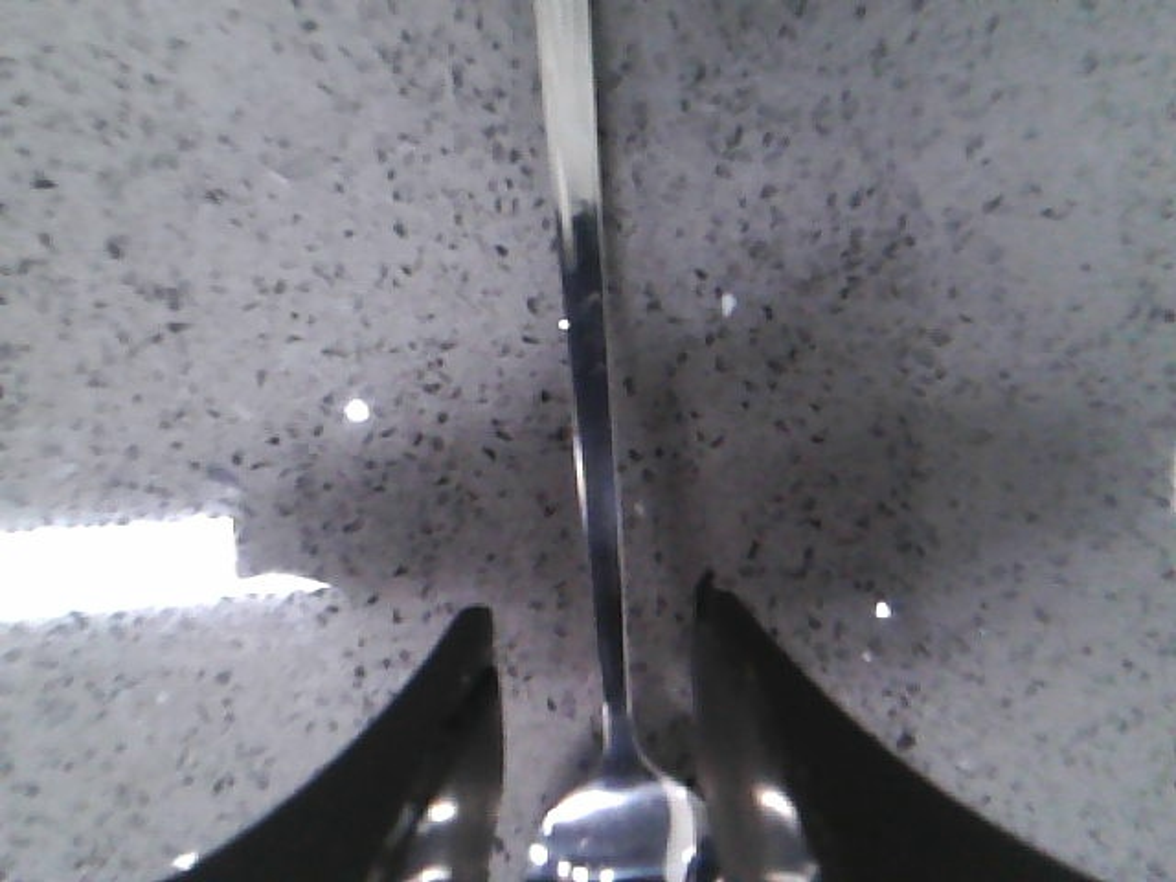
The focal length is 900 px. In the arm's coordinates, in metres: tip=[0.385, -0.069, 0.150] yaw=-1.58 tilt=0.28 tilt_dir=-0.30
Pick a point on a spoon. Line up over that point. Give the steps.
Spoon: at (592, 462)
Where the gripper would land: (585, 588)
Offset right in the picture ≈ 0.002 m
Offset up in the picture ≈ 0.022 m
Picture right, in the arm's axes = (cos(yaw), sin(yaw)) = (cos(-1.58), sin(-1.58)) = (-0.009, -1.000)
Picture up, in the arm's axes = (-sin(yaw), cos(yaw)) = (1.000, -0.009)
Move = offset right × picture right + offset up × picture up = 0.002 × (-0.009, -1.000) + 0.022 × (1.000, -0.009) = (0.022, -0.002) m
Target = tip + move = (0.385, -0.069) + (0.022, -0.002) = (0.407, -0.071) m
Distance to move = √(0.022² + (-0.002)²) = 0.022 m
Lined up already (within 0.02 m)? 0.022 ≥ 0.02, so no
